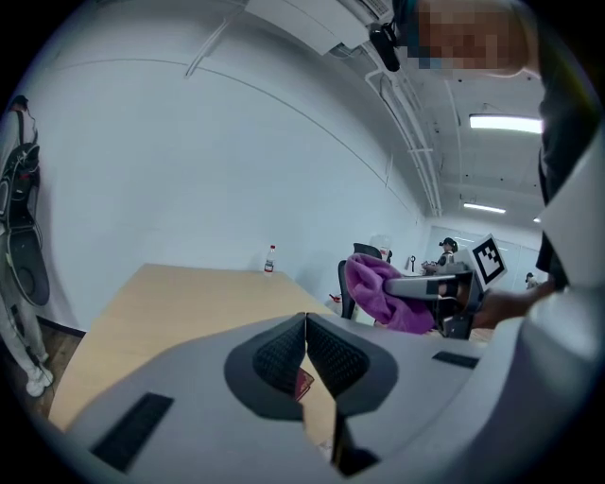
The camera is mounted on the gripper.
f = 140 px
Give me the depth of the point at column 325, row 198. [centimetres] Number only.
132.9
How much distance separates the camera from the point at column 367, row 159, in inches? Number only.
62.1
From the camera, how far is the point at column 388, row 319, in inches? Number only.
6.8
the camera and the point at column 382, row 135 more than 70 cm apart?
yes
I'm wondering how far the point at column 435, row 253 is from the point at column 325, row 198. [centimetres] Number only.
453.3
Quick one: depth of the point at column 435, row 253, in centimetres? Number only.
350.6
